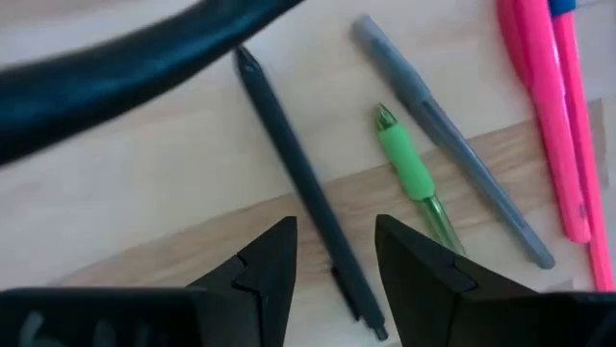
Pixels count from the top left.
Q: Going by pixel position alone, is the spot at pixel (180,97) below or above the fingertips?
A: above
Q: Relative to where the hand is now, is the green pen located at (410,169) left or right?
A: right
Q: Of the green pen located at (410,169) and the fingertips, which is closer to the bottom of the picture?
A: the fingertips
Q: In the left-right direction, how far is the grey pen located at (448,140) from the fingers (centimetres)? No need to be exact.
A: right 5
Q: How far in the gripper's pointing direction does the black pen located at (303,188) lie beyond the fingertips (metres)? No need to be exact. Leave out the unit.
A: 0.03
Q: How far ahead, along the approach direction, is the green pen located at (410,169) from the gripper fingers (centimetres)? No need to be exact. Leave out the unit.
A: 3
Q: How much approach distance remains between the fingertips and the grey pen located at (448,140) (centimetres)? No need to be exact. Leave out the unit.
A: 4
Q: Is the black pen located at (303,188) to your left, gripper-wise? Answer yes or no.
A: yes
